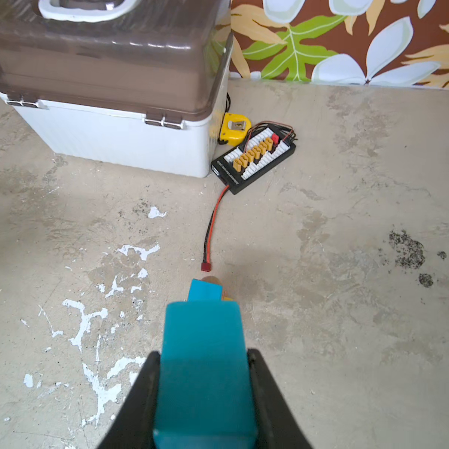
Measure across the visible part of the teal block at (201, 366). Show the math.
True size ≈ 2.8 cm
Endpoints: (160, 366), (247, 366)
Size in the image = 247 − 160 = 87 px
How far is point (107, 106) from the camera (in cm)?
33.5
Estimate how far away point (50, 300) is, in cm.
37.5
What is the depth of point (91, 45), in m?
0.28
